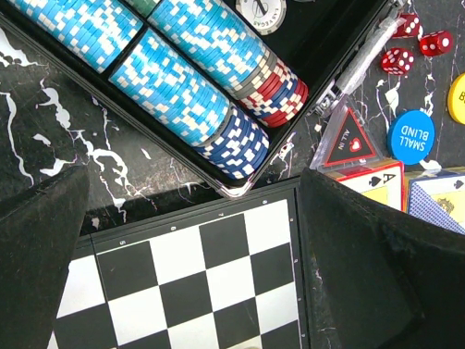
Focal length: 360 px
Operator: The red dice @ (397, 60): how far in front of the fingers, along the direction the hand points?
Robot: 15.2cm
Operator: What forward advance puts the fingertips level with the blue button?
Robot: 12.5cm
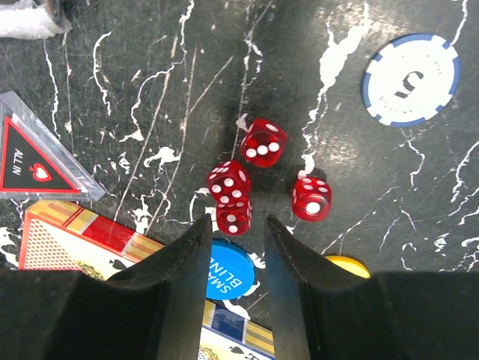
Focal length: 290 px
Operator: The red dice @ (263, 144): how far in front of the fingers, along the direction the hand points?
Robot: 1.9cm
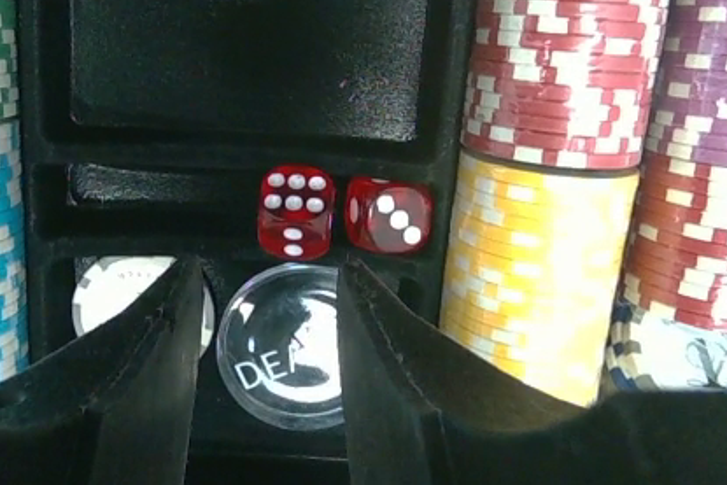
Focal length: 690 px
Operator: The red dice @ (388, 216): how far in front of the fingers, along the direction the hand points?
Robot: 2.0cm
